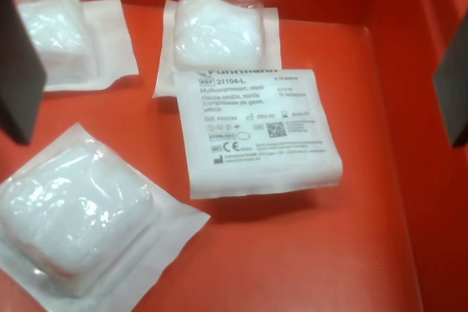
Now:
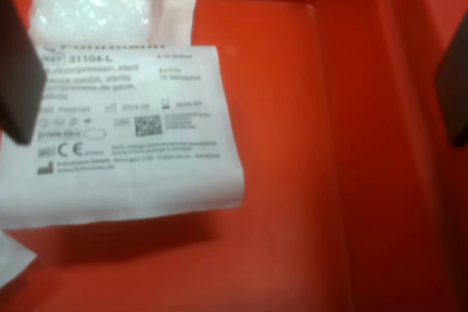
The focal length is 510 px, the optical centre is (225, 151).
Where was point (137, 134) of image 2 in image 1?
[270, 136]
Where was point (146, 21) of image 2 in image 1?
[257, 48]
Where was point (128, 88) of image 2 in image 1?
[259, 102]
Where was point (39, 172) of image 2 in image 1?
[215, 162]
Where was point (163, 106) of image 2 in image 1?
[283, 116]
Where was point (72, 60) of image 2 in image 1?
[219, 82]
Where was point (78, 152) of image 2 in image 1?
[236, 148]
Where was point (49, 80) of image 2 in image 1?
[207, 98]
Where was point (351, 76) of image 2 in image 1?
[409, 93]
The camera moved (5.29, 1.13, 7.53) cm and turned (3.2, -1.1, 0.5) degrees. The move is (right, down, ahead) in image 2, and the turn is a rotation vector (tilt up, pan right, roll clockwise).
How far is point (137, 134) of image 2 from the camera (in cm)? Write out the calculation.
Same point in image 1: (270, 136)
Lens distortion: small
With the camera's turn undone = (270, 136) rotated by (-3.2, 1.1, -0.5) degrees = (280, 164)
Parallax in x = 280 - 137 = 143 px
Pixels from centre = 280 - 225 = 55 px
Depth = (focal length · move right - pixels from centre · move ahead) / parallax = (510 · 5.29 - 55 · 7.53) / 143 = (2697.9 - 414.15) / 143 = 2283.75 / 143 = 16.0 cm
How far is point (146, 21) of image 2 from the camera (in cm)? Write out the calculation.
Same point in image 1: (257, 48)
Lens distortion: small
With the camera's turn undone = (257, 48) rotated by (-3.2, 1.1, -0.5) degrees = (266, 77)
Parallax in x = 266 - 146 = 120 px
Pixels from centre = 266 - 225 = 41 px
Depth = (focal length · move right - pixels from centre · move ahead) / parallax = (510 · 5.29 - 41 · 7.53) / 120 = (2697.9 - 308.73) / 120 = 2389.17 / 120 = 19.9 cm
